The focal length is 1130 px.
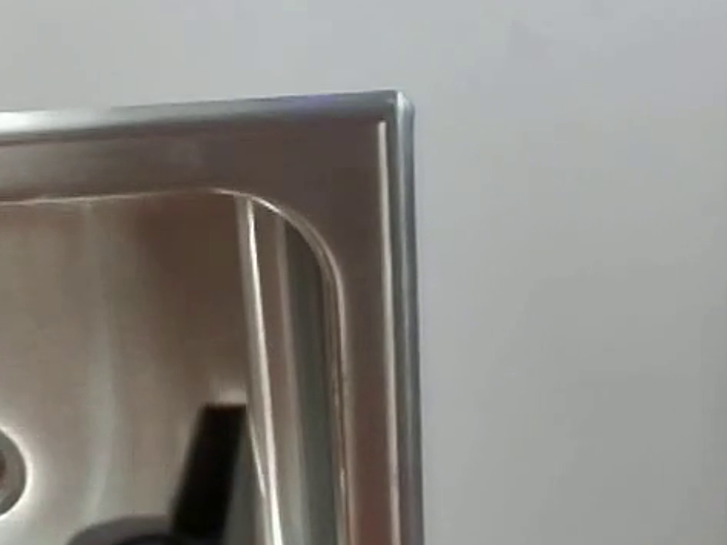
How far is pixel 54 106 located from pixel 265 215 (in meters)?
0.107

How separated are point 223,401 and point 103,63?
20.1cm

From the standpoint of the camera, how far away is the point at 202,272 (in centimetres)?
54.1

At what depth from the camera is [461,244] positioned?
45.4cm

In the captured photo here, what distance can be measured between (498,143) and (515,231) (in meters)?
0.037

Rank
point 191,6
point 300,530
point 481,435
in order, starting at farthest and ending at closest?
point 300,530 → point 481,435 → point 191,6

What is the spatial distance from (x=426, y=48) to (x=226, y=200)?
13.9 cm

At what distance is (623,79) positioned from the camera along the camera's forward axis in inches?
17.07

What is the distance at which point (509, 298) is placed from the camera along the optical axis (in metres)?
0.462

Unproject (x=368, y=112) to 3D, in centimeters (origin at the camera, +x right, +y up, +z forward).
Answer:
(0.1, 5.9, 42.1)

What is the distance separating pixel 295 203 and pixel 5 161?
0.109 m

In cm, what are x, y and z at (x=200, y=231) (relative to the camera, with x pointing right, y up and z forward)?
(-7.7, 1.9, 53.4)

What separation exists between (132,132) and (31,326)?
6.68 inches

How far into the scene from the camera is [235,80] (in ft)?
1.404

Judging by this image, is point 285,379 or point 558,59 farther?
point 285,379

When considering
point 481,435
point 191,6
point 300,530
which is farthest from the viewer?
point 300,530

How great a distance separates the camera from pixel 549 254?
45.6 centimetres

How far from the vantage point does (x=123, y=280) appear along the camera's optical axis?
0.542m

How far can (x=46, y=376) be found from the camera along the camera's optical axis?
558 millimetres

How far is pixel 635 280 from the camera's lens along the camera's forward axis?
46.2 centimetres

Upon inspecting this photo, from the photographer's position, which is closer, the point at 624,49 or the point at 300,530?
the point at 624,49

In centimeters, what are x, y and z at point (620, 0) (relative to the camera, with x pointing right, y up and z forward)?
(9.4, 10.0, 42.3)
